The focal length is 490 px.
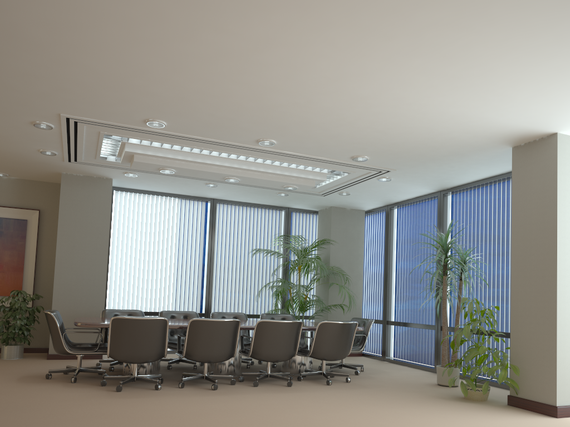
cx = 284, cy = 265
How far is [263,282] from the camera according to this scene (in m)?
10.1

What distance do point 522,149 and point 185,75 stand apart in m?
3.93

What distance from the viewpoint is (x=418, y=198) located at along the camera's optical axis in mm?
8783

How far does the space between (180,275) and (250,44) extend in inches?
248

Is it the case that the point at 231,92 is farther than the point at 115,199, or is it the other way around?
the point at 115,199

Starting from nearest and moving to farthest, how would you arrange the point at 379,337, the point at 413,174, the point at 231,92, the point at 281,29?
1. the point at 281,29
2. the point at 231,92
3. the point at 413,174
4. the point at 379,337

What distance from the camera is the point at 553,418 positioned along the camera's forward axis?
506cm

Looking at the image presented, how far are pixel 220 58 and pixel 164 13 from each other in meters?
0.69

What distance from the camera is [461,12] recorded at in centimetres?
321

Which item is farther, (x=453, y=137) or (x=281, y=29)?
(x=453, y=137)

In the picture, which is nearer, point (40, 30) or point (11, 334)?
point (40, 30)

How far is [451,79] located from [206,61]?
6.79 ft

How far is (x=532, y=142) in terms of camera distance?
221 inches

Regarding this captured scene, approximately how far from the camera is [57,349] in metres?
6.05

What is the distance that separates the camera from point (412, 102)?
4.67 metres

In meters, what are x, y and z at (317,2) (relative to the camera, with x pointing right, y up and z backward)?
(0.21, 1.70, -3.17)

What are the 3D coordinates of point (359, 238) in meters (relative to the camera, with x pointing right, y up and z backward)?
(1.56, 0.56, -10.22)

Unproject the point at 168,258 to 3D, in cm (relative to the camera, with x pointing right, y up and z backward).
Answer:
(-223, 13, -943)

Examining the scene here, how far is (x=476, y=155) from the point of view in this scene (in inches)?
247

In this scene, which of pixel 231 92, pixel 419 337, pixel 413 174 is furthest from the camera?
pixel 419 337

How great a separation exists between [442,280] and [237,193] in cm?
406

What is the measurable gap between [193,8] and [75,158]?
179 inches

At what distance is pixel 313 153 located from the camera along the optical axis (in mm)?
6449
